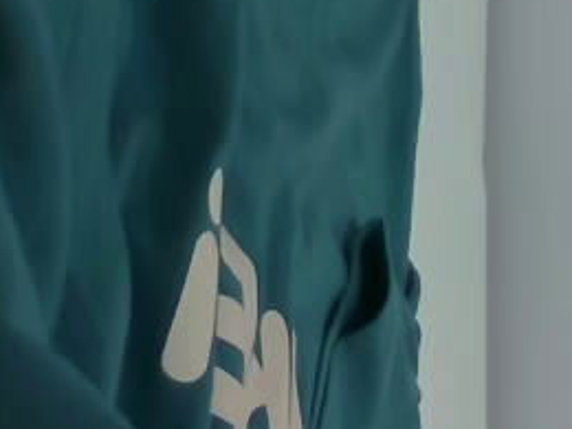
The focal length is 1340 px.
- Quick one: depth of the surface at 515,157, in centimeters? A rough figure will do. Return JSON.
- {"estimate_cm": 106}
- Quick one: depth of the surface at 12,289, in centimeters? A rough figure will do. Return JSON.
- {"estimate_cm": 20}
- Quick one: depth of the surface at 460,58, in centimeters? A rough figure will do. Return JSON.
- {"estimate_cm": 90}
